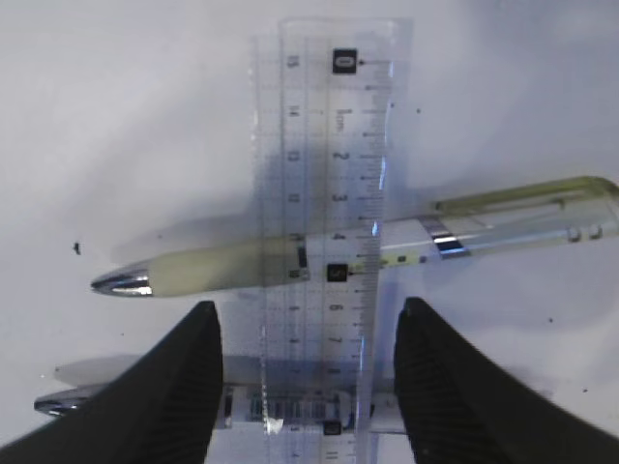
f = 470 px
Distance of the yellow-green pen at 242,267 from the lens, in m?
0.119 meters.
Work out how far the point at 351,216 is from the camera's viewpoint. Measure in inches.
4.6 inches.
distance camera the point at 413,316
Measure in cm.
10.5 centimeters.
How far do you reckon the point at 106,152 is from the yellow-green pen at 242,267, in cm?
4.3 centimeters.
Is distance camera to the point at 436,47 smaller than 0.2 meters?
Yes.
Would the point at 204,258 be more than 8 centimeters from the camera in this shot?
Yes.
